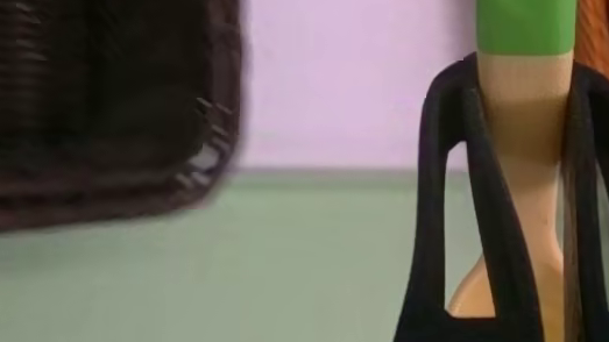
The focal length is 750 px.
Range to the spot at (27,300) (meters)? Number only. 0.341
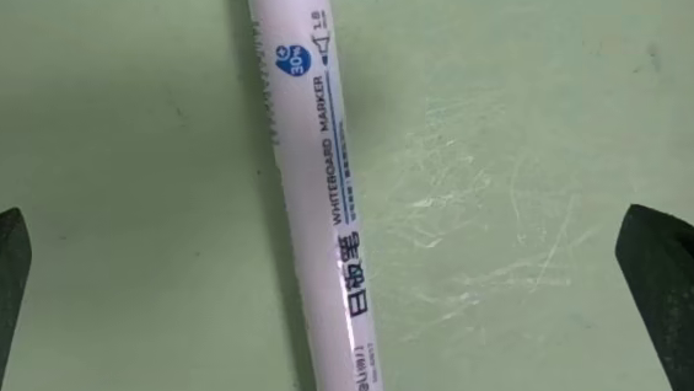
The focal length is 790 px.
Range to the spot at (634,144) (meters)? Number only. 0.199
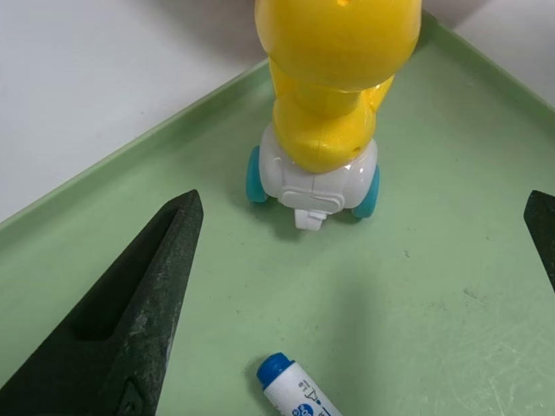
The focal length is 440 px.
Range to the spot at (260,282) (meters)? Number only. 0.187
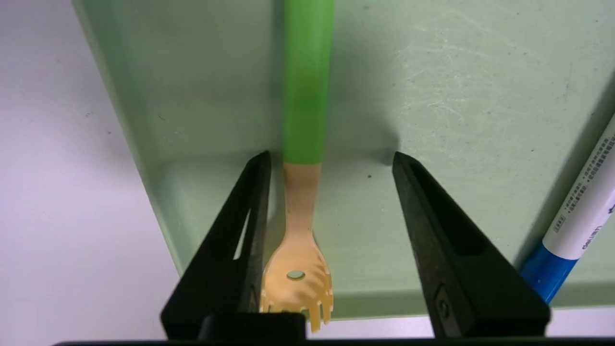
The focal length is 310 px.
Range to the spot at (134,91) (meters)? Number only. 0.110
